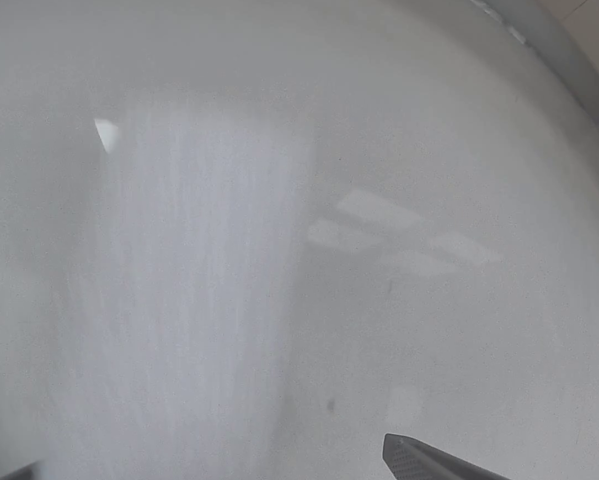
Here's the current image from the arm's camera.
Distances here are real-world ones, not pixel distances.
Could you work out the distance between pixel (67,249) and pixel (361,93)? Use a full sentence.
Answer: A string stretched from pixel (67,249) to pixel (361,93) would measure 9.0 in.
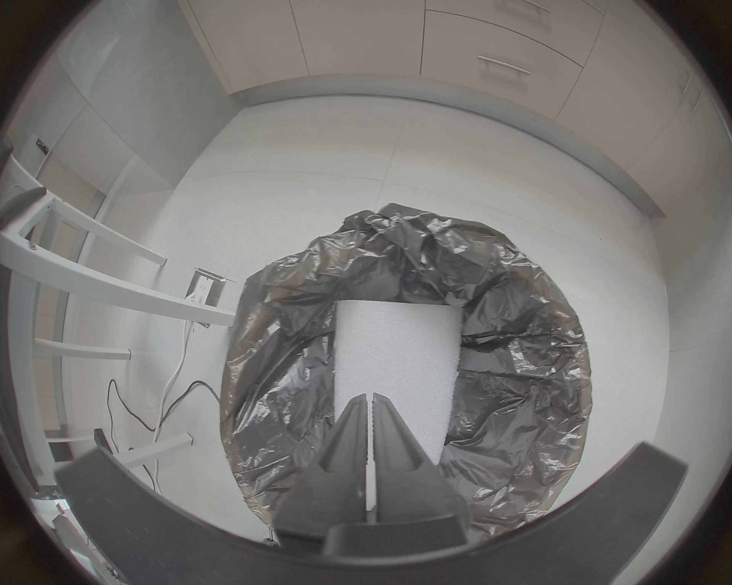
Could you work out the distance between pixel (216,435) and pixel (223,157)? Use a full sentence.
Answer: A string stretched from pixel (216,435) to pixel (223,157) would measure 32.8 in.
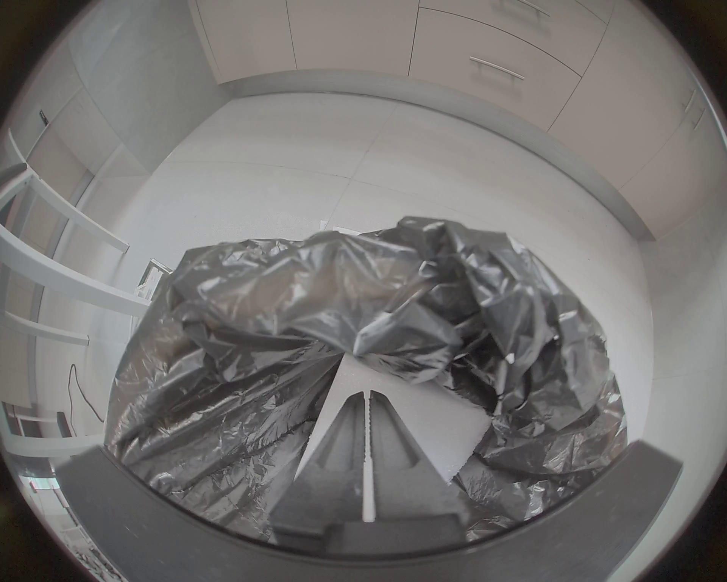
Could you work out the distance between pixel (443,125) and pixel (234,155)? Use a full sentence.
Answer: A string stretched from pixel (443,125) to pixel (234,155) would measure 24.2 in.
